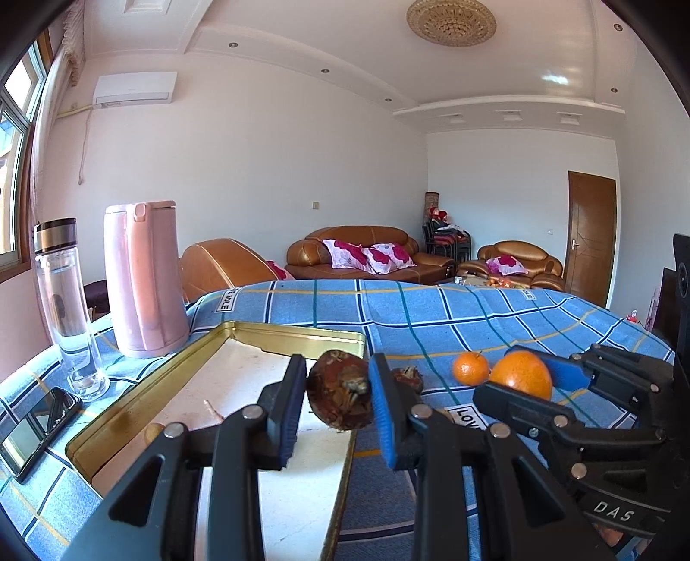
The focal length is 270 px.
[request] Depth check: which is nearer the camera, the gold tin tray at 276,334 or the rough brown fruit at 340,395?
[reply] the rough brown fruit
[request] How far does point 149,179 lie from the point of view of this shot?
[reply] about 170 cm
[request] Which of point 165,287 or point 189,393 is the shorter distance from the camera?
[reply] point 189,393
